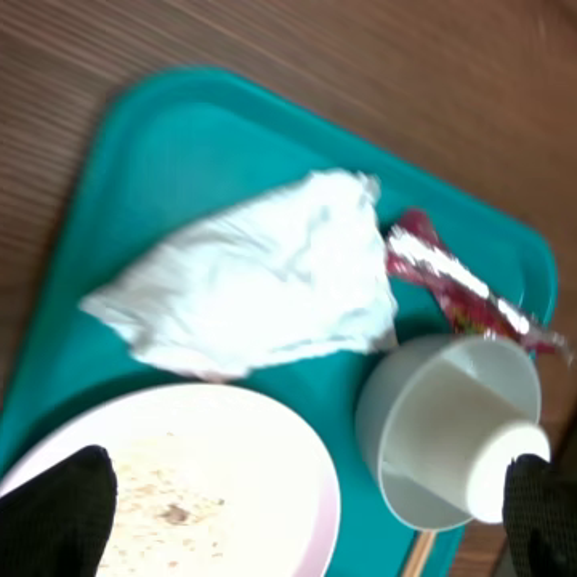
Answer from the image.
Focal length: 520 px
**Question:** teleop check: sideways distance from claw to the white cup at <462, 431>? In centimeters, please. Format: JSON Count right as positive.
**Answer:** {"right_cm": 7.5}

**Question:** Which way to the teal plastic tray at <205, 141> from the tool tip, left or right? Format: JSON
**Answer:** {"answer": "left"}

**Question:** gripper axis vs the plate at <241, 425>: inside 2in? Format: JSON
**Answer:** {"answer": false}

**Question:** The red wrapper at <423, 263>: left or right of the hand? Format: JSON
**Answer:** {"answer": "right"}

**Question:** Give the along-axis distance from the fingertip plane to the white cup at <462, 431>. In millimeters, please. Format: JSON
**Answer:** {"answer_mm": 131}

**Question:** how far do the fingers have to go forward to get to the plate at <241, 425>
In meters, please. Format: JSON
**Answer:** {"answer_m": 0.140}

